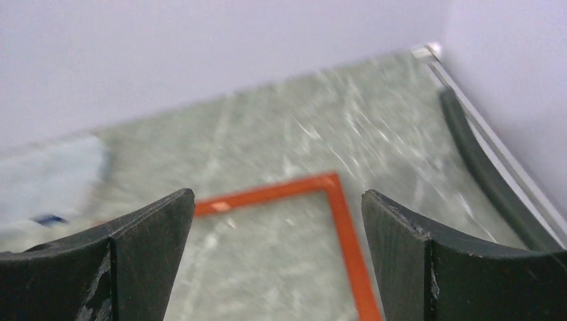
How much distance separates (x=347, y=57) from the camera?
1.659ft

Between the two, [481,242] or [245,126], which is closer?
[481,242]

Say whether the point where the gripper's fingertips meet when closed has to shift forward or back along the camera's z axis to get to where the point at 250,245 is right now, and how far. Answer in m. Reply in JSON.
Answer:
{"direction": "forward", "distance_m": 0.201}

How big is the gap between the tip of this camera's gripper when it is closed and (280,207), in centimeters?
22.8

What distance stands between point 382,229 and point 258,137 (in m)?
0.346

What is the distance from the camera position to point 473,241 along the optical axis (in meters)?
0.078

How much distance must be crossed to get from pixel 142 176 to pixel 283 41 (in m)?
0.304

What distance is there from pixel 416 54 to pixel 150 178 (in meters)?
0.482

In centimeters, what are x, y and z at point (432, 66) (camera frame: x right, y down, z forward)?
(23.7, -15.2, 47.3)

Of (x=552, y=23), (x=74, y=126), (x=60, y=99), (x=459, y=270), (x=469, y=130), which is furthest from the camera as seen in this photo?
(x=74, y=126)

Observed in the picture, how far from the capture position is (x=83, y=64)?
0.449 metres

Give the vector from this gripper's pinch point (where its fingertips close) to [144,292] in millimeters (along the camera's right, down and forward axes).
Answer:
(-44, 27, -51)

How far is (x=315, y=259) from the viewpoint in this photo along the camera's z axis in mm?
329

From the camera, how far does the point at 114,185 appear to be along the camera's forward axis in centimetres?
43.6

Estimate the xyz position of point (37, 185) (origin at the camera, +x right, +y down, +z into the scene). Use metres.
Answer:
(-0.360, 0.038, 0.410)

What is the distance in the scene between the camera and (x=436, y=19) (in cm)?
47.0

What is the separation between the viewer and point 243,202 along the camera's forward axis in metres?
0.379

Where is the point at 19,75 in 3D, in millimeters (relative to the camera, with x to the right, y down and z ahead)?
(-418, -131, 447)

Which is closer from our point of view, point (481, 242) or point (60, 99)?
point (481, 242)

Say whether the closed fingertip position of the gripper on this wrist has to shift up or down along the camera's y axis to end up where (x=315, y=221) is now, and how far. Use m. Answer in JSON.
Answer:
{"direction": "down", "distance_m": 0.057}

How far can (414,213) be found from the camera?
0.345 ft

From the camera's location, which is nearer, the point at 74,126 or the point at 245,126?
the point at 245,126

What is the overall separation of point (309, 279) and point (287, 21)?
1.195 feet

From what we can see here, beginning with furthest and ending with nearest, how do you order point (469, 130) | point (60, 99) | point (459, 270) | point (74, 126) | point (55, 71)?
point (74, 126) → point (60, 99) → point (55, 71) → point (469, 130) → point (459, 270)

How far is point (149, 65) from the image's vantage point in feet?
1.528

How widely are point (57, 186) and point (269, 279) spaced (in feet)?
1.081

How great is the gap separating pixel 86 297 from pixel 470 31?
20.75 inches
